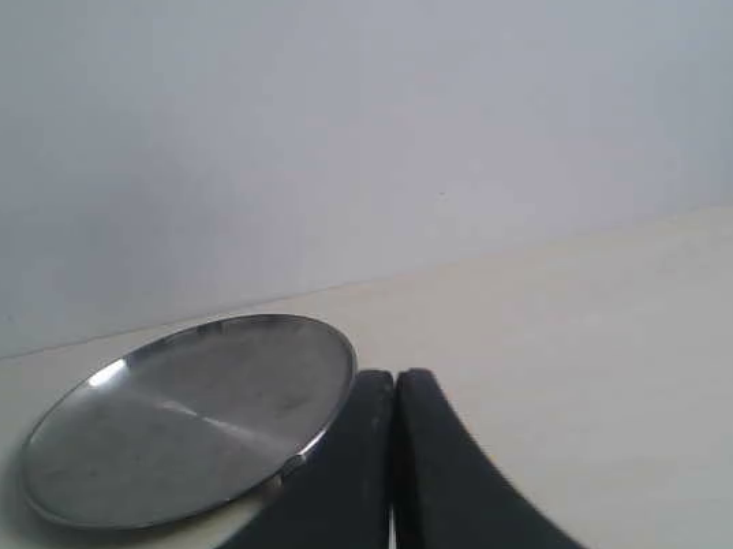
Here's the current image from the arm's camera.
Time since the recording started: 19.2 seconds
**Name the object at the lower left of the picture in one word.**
Plate

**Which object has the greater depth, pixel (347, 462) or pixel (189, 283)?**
pixel (189, 283)

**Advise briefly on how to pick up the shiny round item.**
Grip it by the rim

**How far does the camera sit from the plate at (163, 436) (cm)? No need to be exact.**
54 cm

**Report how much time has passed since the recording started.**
19.2 seconds

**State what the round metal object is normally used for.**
Holding or serving food

